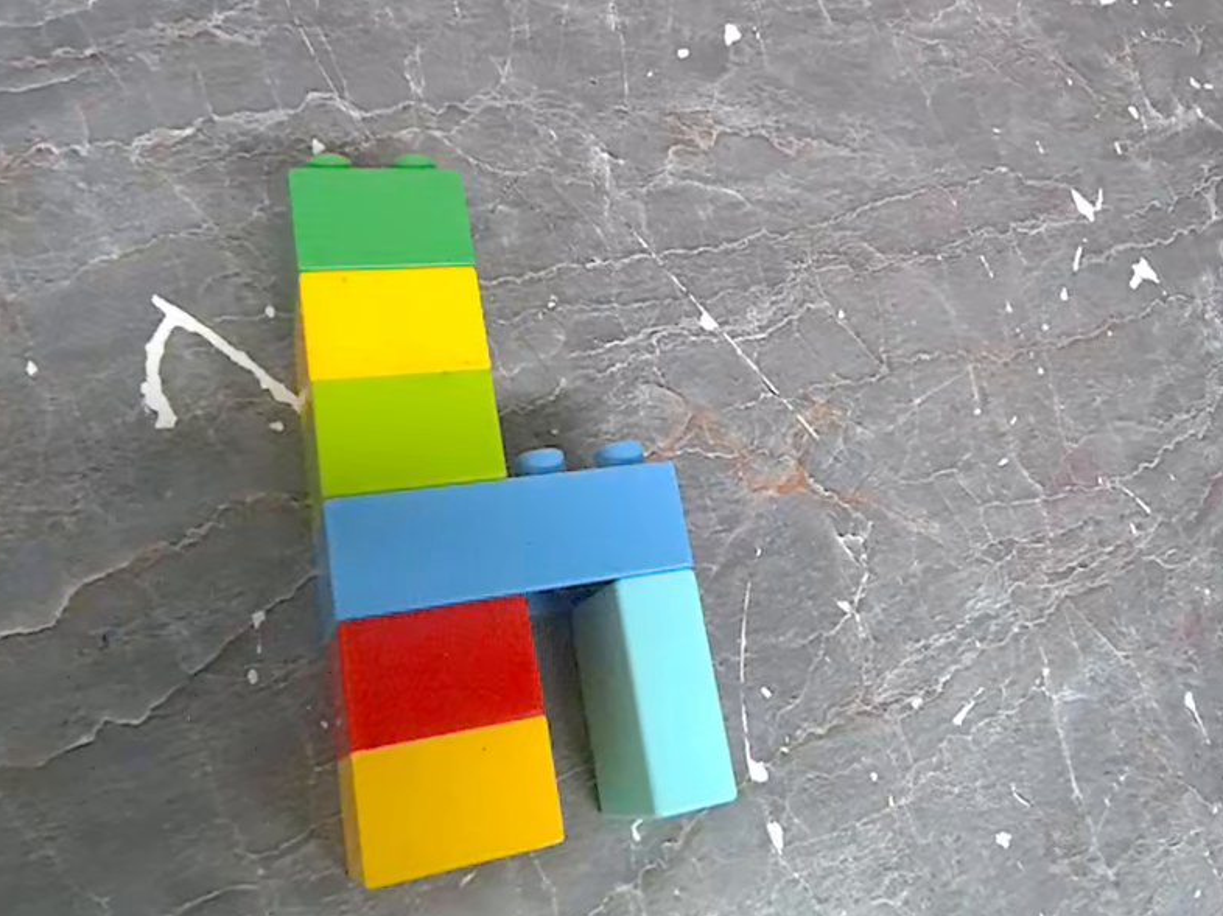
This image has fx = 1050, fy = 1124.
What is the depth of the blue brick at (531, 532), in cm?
18.3
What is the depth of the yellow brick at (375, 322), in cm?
18.2
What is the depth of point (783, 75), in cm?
27.2
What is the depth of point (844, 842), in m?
0.217
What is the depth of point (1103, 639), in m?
0.253
